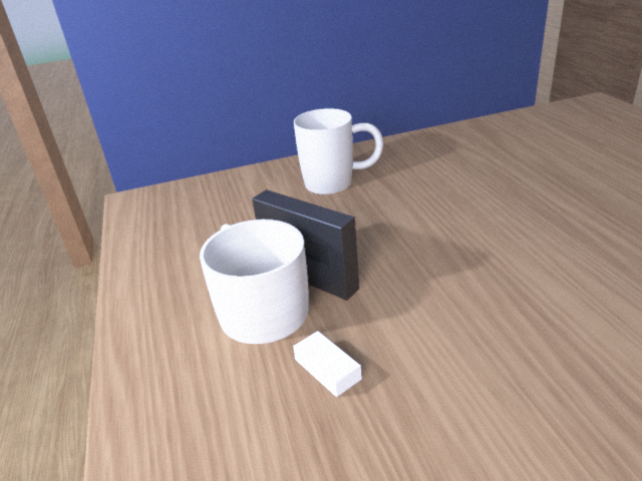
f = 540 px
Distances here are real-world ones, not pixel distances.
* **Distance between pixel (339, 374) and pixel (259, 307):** 91 millimeters
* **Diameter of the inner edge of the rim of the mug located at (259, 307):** 88 millimeters
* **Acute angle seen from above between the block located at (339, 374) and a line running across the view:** 51 degrees
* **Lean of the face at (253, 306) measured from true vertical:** 1 degree
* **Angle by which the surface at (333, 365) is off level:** 0 degrees
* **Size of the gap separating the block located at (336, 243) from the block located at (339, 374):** 65 millimeters
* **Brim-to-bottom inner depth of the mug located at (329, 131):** 84 millimeters
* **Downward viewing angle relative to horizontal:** 33 degrees
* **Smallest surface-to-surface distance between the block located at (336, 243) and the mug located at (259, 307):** 9 millimeters
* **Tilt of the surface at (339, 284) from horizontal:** 90 degrees
